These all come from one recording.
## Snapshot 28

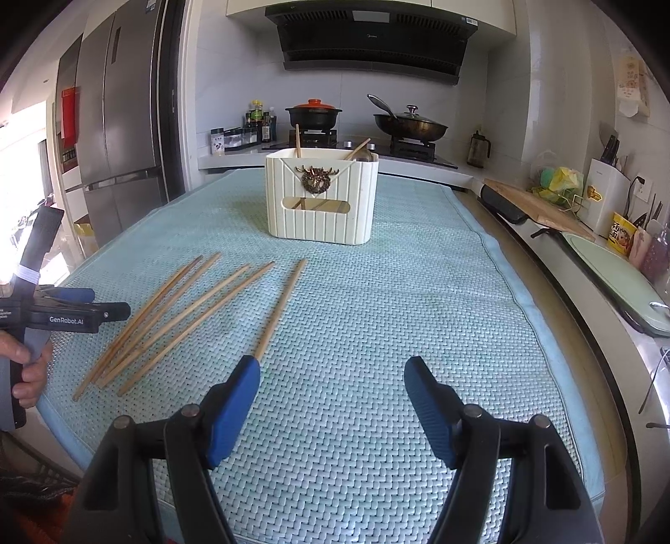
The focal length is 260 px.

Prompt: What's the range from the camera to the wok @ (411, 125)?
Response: 80.6 cm

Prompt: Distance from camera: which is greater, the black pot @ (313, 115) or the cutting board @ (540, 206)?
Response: the black pot

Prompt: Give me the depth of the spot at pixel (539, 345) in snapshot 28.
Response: 21.9 cm

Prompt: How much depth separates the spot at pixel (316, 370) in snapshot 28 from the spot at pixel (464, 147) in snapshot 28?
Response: 90.0 cm

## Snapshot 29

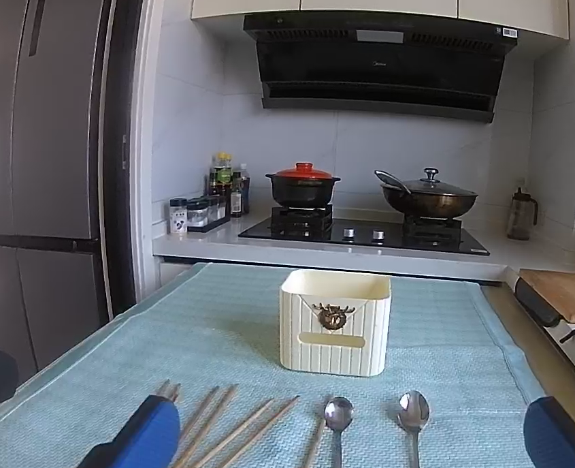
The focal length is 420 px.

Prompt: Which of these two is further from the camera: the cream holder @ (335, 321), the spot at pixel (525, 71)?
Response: the spot at pixel (525, 71)

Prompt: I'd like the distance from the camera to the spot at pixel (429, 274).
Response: 106.2 cm

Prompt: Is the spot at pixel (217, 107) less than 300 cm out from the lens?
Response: yes

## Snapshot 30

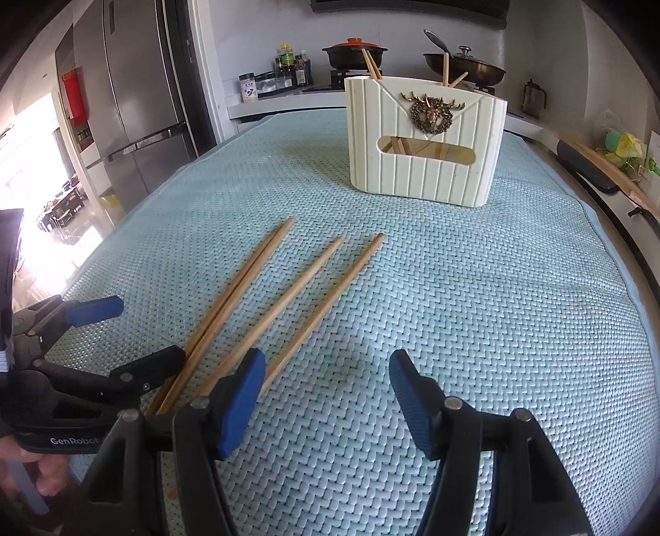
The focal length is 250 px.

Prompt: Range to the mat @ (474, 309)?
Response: 15.2 cm

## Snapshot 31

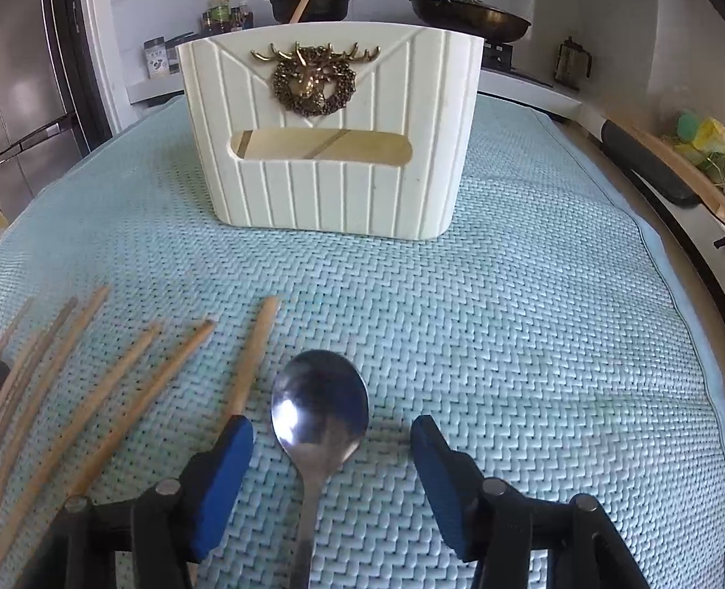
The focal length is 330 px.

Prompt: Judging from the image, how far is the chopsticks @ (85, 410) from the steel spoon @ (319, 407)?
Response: 11.5 cm

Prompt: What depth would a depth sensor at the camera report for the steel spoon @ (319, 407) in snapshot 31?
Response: 10.5 cm

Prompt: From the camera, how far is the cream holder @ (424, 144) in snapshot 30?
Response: 20.1 cm

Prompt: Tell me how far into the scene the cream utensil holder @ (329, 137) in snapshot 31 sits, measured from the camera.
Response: 15.5 cm

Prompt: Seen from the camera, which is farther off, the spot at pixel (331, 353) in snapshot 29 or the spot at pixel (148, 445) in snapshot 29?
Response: the spot at pixel (331, 353) in snapshot 29

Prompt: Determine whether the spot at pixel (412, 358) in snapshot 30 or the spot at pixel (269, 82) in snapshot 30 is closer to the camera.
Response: the spot at pixel (412, 358) in snapshot 30

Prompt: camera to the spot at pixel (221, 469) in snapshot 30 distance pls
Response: 9.7 cm

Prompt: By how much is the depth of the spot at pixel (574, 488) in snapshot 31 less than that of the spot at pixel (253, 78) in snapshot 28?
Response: 90.8 cm

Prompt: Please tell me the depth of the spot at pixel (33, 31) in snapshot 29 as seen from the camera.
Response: 117.0 cm

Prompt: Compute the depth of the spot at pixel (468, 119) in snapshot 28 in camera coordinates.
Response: 100.3 cm

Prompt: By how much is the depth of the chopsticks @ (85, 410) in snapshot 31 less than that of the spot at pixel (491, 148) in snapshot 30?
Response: 6.9 cm

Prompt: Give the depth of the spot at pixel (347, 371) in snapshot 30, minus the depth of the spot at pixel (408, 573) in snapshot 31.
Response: 5.1 cm

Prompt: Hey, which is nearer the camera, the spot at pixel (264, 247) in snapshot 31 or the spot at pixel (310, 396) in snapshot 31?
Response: the spot at pixel (310, 396) in snapshot 31

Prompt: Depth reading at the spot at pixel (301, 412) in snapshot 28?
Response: 17.0 cm

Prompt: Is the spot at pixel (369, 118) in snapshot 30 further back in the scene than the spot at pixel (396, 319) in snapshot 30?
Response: yes

